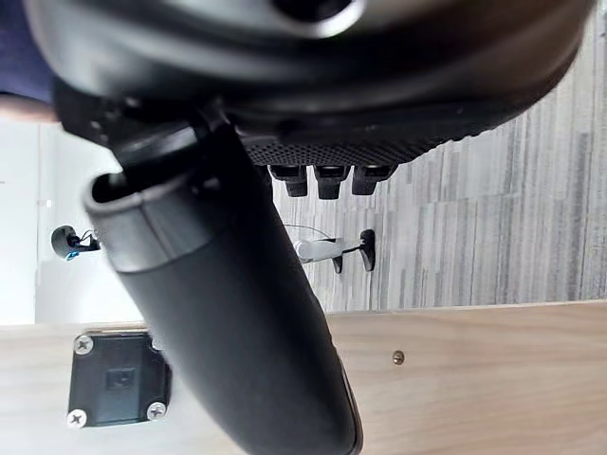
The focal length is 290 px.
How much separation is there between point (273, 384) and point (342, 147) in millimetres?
58

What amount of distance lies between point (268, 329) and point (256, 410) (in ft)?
0.08

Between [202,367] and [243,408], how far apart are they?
1.5 centimetres

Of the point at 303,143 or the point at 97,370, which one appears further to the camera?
the point at 97,370

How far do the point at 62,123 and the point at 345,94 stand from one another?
0.06m

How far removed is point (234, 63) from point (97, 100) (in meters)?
0.03

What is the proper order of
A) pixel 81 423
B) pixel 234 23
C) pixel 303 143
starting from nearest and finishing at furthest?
pixel 234 23 < pixel 303 143 < pixel 81 423

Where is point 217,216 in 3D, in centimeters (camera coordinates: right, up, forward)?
(-1.7, 0.3, 5.2)

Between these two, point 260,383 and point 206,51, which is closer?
point 206,51

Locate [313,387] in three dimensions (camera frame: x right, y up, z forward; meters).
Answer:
(0.001, -0.040, 0.072)

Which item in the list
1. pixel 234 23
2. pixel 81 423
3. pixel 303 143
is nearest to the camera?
pixel 234 23

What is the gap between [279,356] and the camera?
6.5 centimetres

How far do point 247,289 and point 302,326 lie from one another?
0.02m

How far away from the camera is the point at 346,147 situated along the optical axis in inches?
2.69

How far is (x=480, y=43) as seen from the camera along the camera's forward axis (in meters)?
0.04

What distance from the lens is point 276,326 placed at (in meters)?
0.06

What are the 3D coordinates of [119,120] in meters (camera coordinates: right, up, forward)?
(-0.034, 0.020, 0.051)

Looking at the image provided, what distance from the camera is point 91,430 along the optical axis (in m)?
0.13

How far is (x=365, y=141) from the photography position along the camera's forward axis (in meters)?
0.07

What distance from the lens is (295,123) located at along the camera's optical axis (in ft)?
0.18

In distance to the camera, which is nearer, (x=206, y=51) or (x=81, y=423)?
(x=206, y=51)

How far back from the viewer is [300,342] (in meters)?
0.07

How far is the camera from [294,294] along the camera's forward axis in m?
0.07
